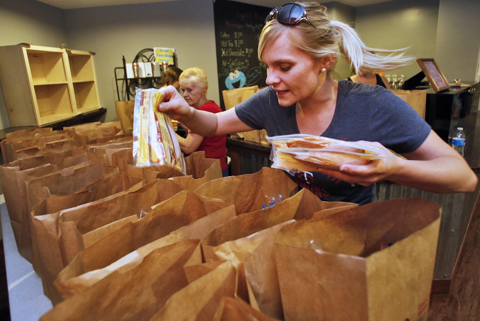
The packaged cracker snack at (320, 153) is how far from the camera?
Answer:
In this image, the depth of the packaged cracker snack at (320, 153) is roughly 66.8 cm.
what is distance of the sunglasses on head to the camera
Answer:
The camera sees the sunglasses on head at a depth of 92.2 cm.
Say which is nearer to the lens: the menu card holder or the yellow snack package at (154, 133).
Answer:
Between the yellow snack package at (154, 133) and the menu card holder, the nearer to the camera turns out to be the yellow snack package.
